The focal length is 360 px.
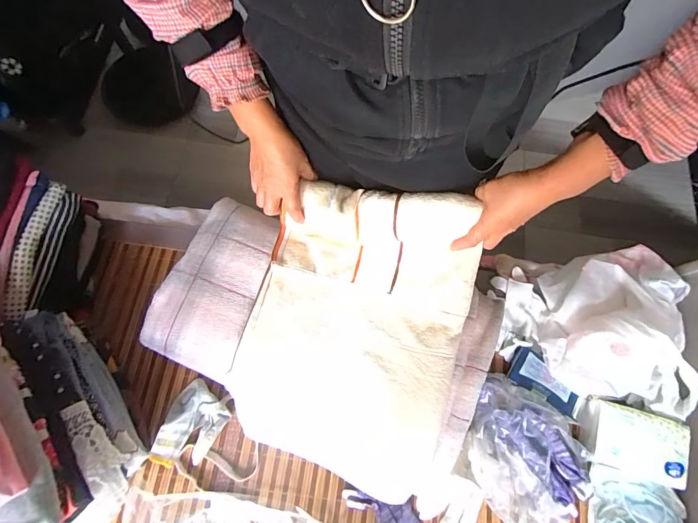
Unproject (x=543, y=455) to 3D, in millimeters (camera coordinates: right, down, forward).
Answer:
(298, 297, 559)

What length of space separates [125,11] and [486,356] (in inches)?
63.88

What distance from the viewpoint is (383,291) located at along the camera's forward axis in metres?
0.574

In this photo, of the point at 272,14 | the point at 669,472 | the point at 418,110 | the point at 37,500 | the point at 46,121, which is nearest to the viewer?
the point at 272,14

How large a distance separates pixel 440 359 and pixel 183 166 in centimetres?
121.2

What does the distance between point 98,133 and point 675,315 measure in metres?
1.699

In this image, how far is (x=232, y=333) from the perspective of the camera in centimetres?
57.6

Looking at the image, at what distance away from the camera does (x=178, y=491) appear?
58.8 centimetres

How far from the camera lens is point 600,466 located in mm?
596

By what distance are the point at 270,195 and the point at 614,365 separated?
0.577 meters

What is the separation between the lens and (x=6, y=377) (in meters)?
0.472

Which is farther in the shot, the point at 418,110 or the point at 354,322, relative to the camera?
the point at 354,322

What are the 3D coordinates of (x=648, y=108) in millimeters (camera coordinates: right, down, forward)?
(254, -129, 308)

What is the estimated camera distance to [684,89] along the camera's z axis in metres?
0.288

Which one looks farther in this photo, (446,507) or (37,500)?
(446,507)

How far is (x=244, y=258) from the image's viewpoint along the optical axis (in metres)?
0.610

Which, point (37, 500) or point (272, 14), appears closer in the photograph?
point (272, 14)

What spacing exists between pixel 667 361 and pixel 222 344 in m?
0.695

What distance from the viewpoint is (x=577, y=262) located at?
68.2cm

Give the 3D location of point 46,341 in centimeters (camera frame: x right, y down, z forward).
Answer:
(-44.2, 11.6, 53.3)

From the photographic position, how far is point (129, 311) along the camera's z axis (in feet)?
2.202

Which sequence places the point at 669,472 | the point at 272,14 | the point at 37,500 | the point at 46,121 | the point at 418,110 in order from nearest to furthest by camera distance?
1. the point at 272,14
2. the point at 418,110
3. the point at 37,500
4. the point at 669,472
5. the point at 46,121

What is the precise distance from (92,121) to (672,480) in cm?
180.4
